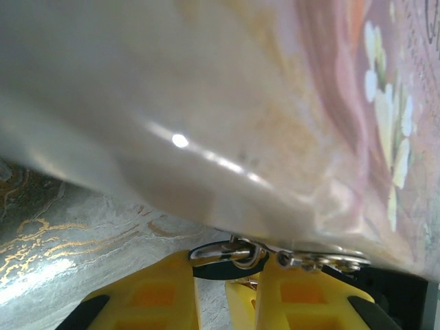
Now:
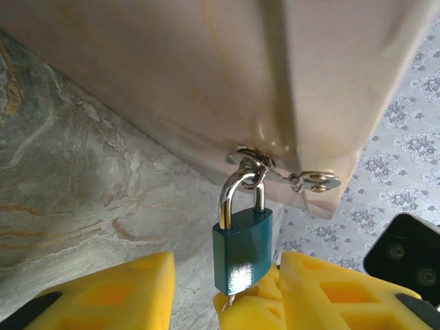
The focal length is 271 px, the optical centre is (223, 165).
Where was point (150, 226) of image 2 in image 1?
[184, 223]
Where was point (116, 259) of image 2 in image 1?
[158, 253]
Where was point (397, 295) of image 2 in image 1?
on the gripper
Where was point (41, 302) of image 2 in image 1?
on the gripper
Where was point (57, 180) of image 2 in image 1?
[94, 200]
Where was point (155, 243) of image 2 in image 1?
[192, 235]
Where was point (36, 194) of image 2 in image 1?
[81, 214]
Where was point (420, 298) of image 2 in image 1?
on the gripper
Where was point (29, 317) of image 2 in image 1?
on the gripper
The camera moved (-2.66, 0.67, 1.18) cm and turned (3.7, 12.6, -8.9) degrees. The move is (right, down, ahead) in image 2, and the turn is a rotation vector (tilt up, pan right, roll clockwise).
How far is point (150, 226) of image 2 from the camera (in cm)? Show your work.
Match in image 1: (184, 223)
Lens distortion: small
With the camera's turn undone = (184, 223) rotated by (-3.7, -12.6, 8.9) degrees = (108, 234)
Parallax in x = 108 − 150 = -42 px
Pixels from centre = 108 − 223 = -115 px
Depth = (focal length × move right − pixels from centre × move ahead) ÷ parallax = (271 × (-2.66) − (-115) × 1.18) ÷ (-42) = (-720.86 − (-135.7)) ÷ (-42) = -585.16 ÷ (-42) = 13.9 cm
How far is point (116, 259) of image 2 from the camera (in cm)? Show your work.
Match in image 1: (158, 253)
Lens distortion: small
With the camera's turn undone = (158, 253) rotated by (-3.7, -12.6, 8.9) degrees = (72, 264)
Parallax in x = 72 − 116 = -44 px
Pixels from centre = 72 − 223 = -151 px
Depth = (focal length × move right − pixels from centre × move ahead) ÷ parallax = (271 × (-2.66) − (-151) × 1.18) ÷ (-44) = (-720.86 − (-178.18)) ÷ (-44) = -542.68 ÷ (-44) = 12.3 cm
